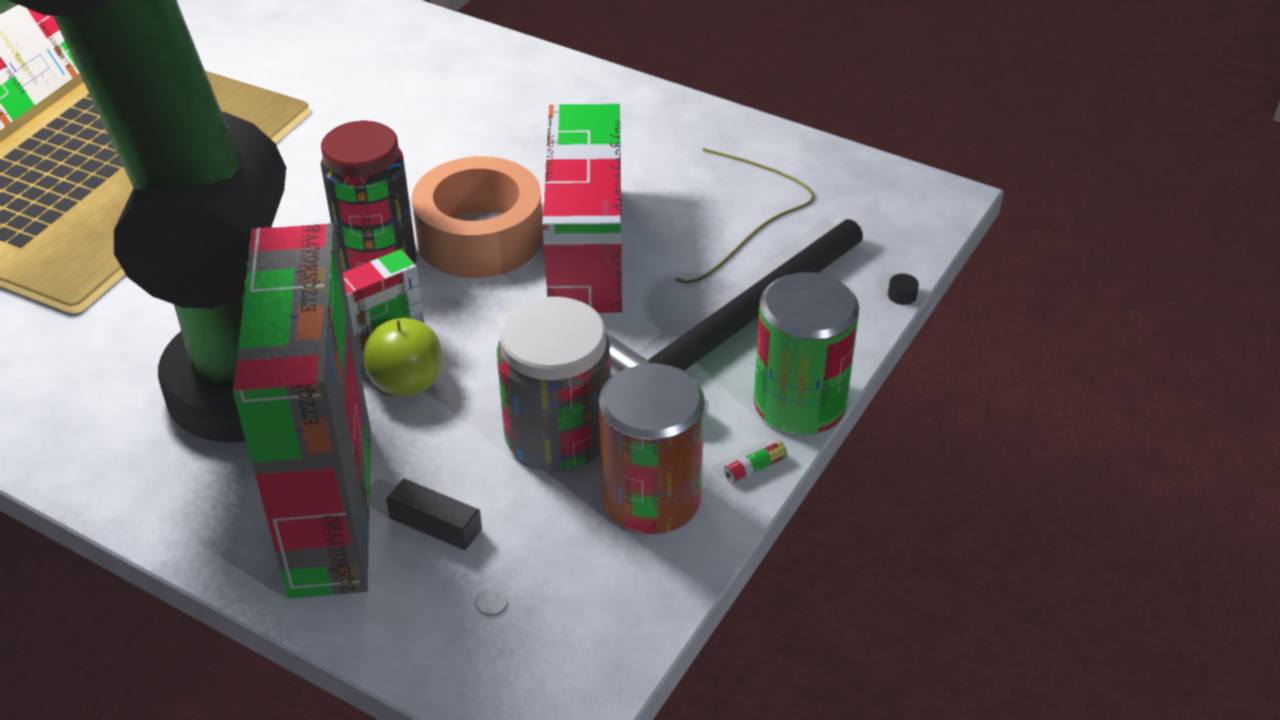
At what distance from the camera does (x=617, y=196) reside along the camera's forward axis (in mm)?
1244

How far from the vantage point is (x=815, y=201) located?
1398mm

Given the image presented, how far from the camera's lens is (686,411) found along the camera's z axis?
3.437 ft

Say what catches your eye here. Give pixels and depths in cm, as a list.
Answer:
- jar [367,192]: 123.8 cm

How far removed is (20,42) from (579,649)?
2.851ft

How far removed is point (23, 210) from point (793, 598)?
1.172 m

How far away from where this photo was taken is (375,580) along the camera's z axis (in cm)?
108.0

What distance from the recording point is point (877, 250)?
134.6 cm

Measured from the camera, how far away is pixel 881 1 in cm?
328.2

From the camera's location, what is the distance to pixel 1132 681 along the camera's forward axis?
2017 millimetres

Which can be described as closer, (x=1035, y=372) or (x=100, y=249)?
(x=100, y=249)

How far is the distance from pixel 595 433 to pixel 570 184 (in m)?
0.233

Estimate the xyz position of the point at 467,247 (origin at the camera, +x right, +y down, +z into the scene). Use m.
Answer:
(-0.148, -0.096, 1.297)

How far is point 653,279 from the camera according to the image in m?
1.318

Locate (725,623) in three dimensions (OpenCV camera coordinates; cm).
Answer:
(11.8, 36.3, 208.7)

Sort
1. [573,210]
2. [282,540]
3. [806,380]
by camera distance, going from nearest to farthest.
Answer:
[282,540] → [806,380] → [573,210]

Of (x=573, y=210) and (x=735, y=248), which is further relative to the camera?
(x=735, y=248)

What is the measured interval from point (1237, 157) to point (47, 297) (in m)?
2.296
